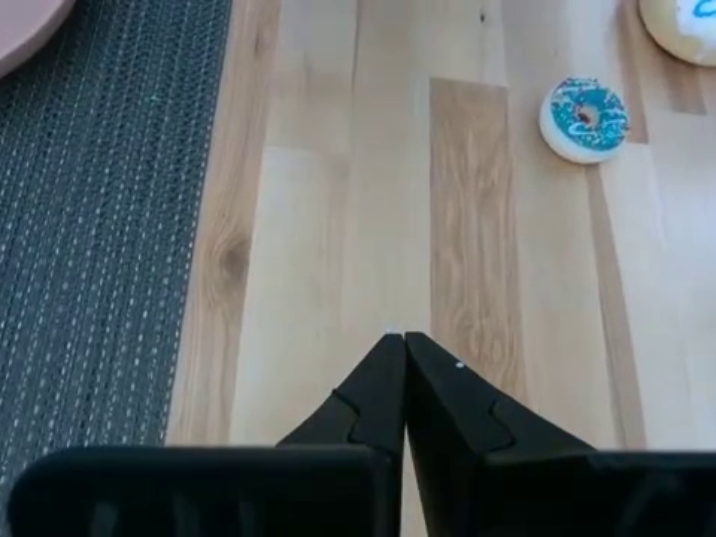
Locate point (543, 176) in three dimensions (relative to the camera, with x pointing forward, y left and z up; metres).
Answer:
(0.265, -0.102, 0.050)

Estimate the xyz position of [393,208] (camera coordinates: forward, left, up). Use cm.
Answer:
(24.6, -1.8, 3.1)

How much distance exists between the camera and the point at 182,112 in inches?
9.67

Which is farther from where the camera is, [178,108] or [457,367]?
[178,108]

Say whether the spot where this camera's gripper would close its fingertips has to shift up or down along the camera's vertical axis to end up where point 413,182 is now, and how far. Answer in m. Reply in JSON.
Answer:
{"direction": "up", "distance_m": 0.065}

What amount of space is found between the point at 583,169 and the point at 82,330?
0.874 feet

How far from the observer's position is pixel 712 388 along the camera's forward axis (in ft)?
0.788

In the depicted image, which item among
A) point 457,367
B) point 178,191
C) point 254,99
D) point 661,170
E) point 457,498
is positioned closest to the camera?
point 457,498

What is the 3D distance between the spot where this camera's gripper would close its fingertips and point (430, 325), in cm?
12.3

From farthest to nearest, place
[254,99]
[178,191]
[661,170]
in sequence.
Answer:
[661,170] > [254,99] > [178,191]

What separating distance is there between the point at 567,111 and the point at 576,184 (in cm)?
4.0

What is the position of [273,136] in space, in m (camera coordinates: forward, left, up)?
(0.249, 0.043, 0.068)

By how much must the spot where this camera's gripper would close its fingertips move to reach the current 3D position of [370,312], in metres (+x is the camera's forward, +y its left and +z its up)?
(0.119, 0.005, -0.001)

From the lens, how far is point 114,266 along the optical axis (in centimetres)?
21.7

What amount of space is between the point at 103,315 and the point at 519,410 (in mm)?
195

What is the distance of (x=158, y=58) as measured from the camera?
25.4cm

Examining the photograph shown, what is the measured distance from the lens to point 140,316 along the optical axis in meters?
0.213

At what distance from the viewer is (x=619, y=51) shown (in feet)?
0.988

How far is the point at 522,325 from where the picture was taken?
23.7cm

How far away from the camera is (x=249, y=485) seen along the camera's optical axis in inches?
1.36

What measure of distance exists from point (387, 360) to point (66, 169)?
0.689ft

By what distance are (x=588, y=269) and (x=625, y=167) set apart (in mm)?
71

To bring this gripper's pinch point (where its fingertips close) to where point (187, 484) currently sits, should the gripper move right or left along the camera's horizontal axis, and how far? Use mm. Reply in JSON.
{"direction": "left", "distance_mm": 24}

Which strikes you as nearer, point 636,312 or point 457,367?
point 457,367

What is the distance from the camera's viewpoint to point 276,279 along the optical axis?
0.227 m

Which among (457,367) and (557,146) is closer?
(457,367)

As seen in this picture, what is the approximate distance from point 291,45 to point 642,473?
27.7 cm
